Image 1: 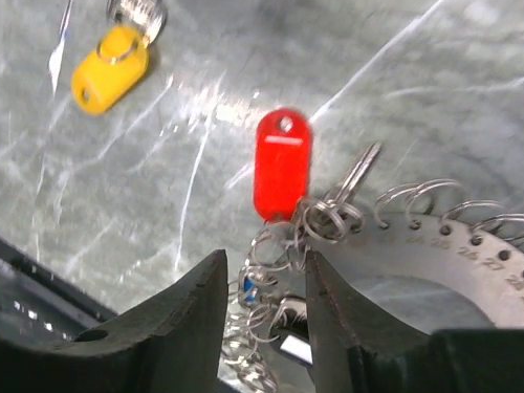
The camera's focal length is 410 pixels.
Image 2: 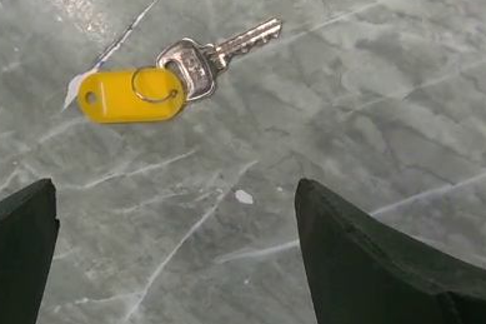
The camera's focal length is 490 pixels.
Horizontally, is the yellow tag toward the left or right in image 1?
Left
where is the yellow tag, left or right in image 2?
Left
